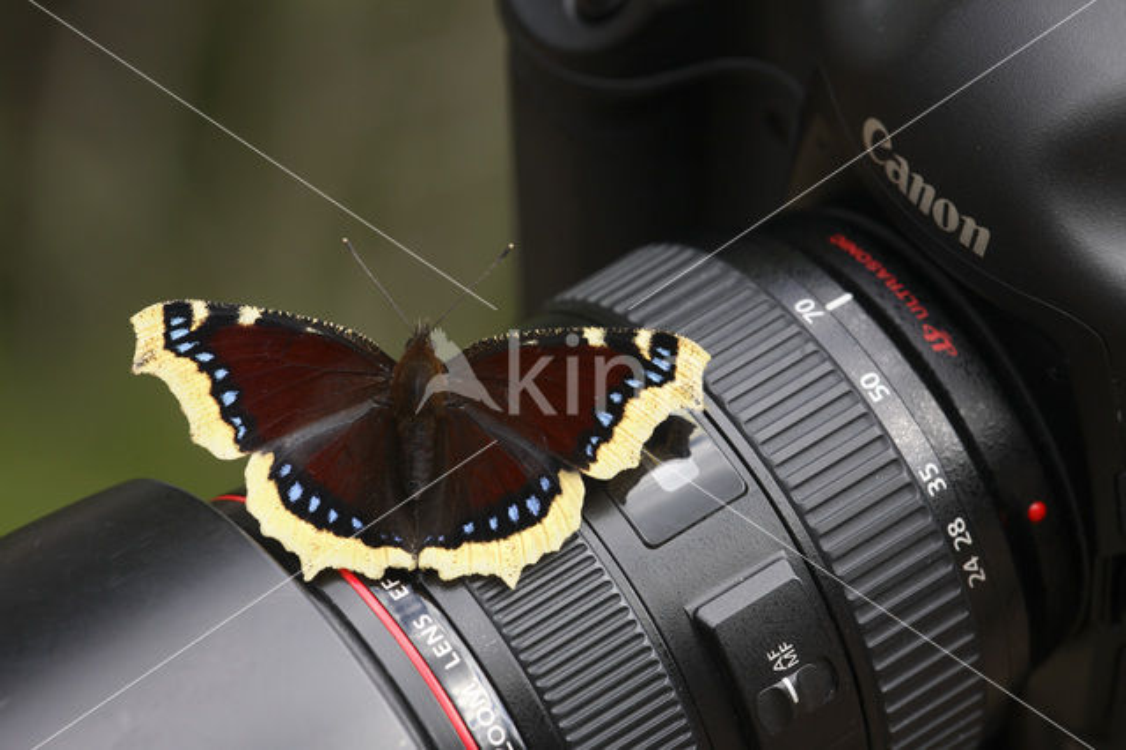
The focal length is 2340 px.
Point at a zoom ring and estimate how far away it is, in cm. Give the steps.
Location: (827, 481)
Edges: (669, 245), (979, 738)
Size in pixels = √((979 − 669)² + (738 − 245)²) = 582 px
Real size ≈ 7.8 cm
Distance = focal length × real size / size in pixels = 2340 × 7.8 / 582 = 31.4 cm
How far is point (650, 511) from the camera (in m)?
0.305
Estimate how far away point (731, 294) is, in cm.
32.5
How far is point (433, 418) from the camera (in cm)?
29.2
